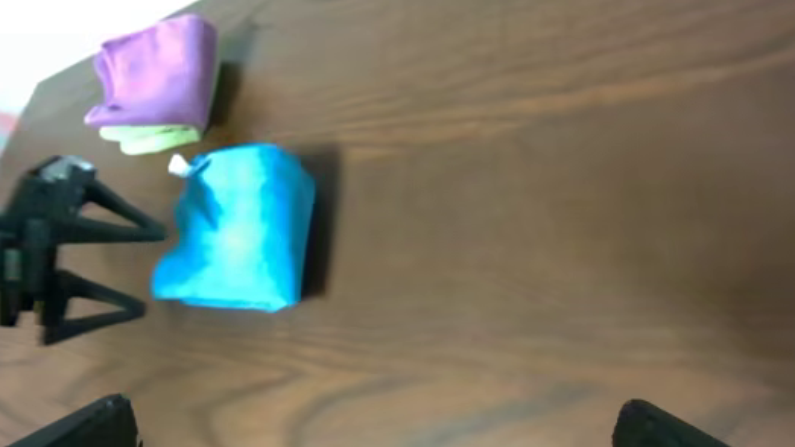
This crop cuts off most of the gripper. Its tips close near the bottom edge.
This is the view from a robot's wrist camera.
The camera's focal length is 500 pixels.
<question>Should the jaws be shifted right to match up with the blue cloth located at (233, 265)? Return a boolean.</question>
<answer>false</answer>
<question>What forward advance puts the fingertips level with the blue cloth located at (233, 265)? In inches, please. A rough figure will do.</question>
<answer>approximately 10 inches</answer>
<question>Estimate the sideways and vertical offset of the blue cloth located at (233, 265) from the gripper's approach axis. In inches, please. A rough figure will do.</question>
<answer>left by 4 inches, then down by 3 inches</answer>
